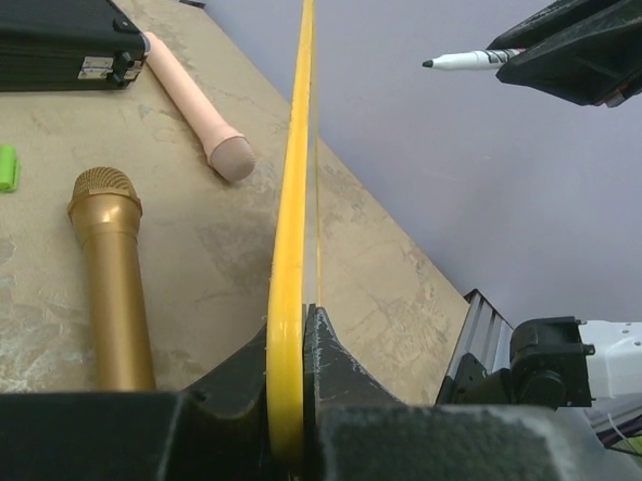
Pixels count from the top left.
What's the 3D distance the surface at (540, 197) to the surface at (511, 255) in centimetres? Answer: approximately 10.5 cm
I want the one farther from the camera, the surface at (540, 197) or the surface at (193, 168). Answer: the surface at (540, 197)
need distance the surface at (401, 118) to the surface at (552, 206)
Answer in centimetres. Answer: approximately 27.6 cm
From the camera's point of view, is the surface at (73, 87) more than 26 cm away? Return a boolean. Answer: true
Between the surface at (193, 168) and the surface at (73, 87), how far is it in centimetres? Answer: approximately 13.1 cm
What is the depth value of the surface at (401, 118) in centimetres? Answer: approximately 70.8 cm
